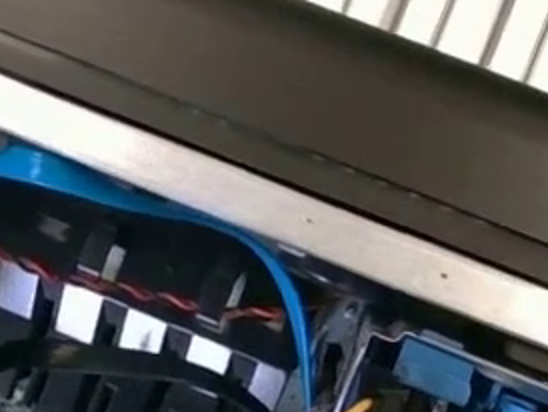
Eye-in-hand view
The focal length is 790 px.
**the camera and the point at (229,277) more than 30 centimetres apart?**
No

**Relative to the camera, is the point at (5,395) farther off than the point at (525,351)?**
Yes

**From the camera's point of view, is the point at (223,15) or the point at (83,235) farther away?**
The point at (83,235)

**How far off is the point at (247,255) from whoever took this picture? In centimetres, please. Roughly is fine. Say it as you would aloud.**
Twenty-two centimetres

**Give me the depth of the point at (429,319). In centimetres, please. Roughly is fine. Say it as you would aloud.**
Eighteen centimetres

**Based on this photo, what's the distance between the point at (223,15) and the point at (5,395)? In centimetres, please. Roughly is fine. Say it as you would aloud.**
Fourteen centimetres

